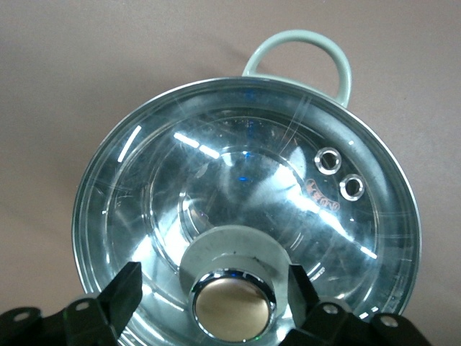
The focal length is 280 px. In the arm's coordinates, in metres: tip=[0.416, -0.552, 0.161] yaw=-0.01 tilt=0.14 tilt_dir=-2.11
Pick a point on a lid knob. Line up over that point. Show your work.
Lid knob: at (232, 303)
Going straight down, the gripper lands at: (215, 281)
Offset right in the image ≈ 0.013 m
Offset up in the image ≈ 0.007 m, after correcting for the viewing angle (in raw pixels, the point is below the landing spot)
Image right, in the arm's axes = (cos(yaw), sin(yaw)) = (cos(-0.01), sin(-0.01)) = (1.000, -0.010)
Image up, in the arm's axes = (-sin(yaw), cos(yaw)) = (0.010, 1.000)
Move = offset right * image right + offset up * image up = 0.013 * (1.000, -0.010) + 0.007 * (0.010, 1.000) = (0.013, 0.007) m
Goal = tip + move = (0.416, -0.552) + (0.013, 0.007) = (0.429, -0.545) m
Distance to move = sqrt(0.013^2 + 0.007^2) = 0.015 m
Already lined up (within 0.02 m)? 0.015 < 0.02, so yes
